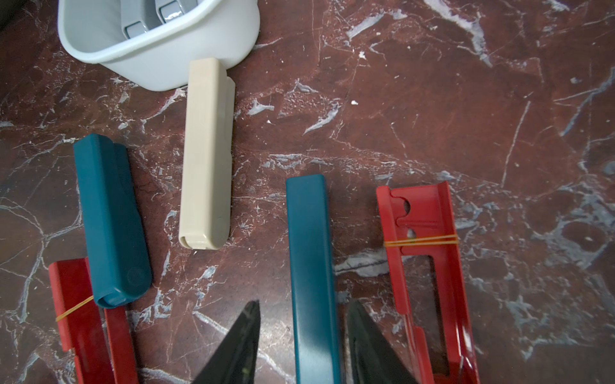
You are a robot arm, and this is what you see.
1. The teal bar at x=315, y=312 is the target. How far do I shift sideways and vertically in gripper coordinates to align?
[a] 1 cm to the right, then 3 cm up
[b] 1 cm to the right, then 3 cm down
[b] 1 cm to the right, then 3 cm down
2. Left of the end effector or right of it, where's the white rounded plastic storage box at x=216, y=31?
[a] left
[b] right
[a] left
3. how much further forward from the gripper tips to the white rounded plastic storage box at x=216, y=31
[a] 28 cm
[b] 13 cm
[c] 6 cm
[b] 13 cm
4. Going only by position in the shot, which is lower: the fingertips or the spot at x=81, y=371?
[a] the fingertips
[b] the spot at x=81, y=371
[b] the spot at x=81, y=371
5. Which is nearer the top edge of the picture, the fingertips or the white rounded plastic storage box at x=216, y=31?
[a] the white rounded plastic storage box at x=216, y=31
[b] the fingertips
[a] the white rounded plastic storage box at x=216, y=31
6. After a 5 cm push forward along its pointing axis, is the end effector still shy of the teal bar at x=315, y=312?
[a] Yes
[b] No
[b] No
